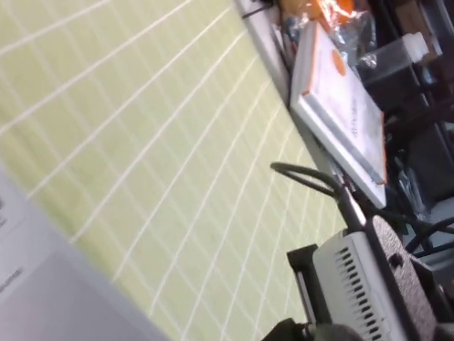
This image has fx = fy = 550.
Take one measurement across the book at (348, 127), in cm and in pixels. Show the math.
Physical size ≈ 29.7 cm
Opposite edges: (296, 54), (385, 179)
Apparent size = sqrt((385 - 296)^2 + (179 - 54)^2) = 153 px
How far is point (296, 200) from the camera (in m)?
0.783
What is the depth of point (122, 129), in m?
0.466
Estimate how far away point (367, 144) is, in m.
1.048
